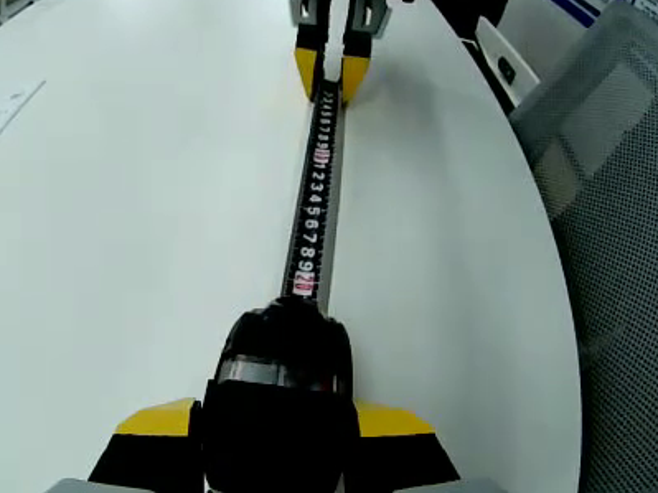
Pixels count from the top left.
(1) Is the spot at pixel (320, 200) more remote from the camera than the black tape measure case seen at (277, 404)?
Solution: Yes.
(2) What's the range from the camera to the spot at pixel (568, 358)?
Solution: 19.1 cm.
(3) Is distance camera to the spot at pixel (520, 195) smaller than 43 cm?
Solution: Yes.
(4) Depth to the spot at pixel (455, 287), please.
Solution: 21.2 cm.
(5) distance from camera to the spot at pixel (271, 183)?
Solution: 24.2 cm.
(6) What's the distance to the spot at pixel (103, 177) from the camera position?
Solution: 23.4 cm.
(7) Please report the distance between the lens and the spot at pixel (225, 131).
Solution: 27.0 cm.
